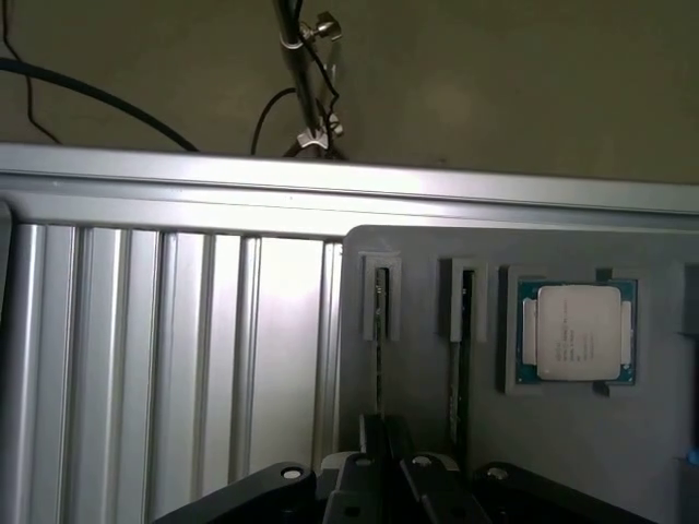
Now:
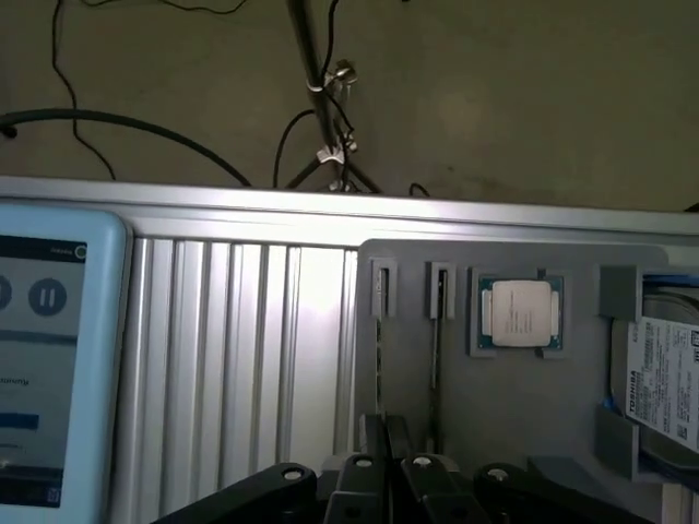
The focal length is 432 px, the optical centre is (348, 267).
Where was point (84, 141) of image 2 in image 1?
[40, 126]
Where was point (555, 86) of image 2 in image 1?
[555, 72]
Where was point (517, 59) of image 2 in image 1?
[514, 42]
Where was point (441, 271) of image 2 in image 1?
[467, 272]
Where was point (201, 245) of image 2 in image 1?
[118, 233]
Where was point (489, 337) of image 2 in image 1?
[533, 368]
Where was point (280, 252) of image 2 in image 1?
[231, 244]
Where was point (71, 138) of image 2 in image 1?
[26, 123]
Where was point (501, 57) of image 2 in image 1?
[498, 40]
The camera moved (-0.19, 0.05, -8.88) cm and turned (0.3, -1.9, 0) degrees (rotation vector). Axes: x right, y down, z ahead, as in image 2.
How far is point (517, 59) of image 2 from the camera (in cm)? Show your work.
Match in image 1: (514, 42)
Lens distortion: small
With the camera's turn undone = (514, 42) rotated by (-0.3, 1.9, 0) degrees = (530, 42)
Disparity in y = 42 − 59 = -17 px
Pixels from centre = 42 − 267 = -225 px
Depth = (focal length × move down − pixels from centre × move ahead) / disparity = (432 × 0.05 − (-225) × (-8.88)) / (-17) = (21.6 − 1998) / (-17) = -1976.4 / (-17) = 116.3 cm
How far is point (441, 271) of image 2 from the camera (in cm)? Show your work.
Match in image 1: (467, 272)
Lens distortion: small
With the camera's turn undone = (467, 272) rotated by (-0.3, 1.9, 0) degrees = (483, 274)
Disparity in x = 483 − 441 = 42 px
Pixels from centre = 483 − 348 = 135 px
Depth = (focal length × move right − pixels from centre × move ahead) / disparity = (432 × (-0.19) − 135 × (-8.88)) / 42 = (-82.08 − (-1198.8)) / 42 = 1116.72 / 42 = 26.6 cm
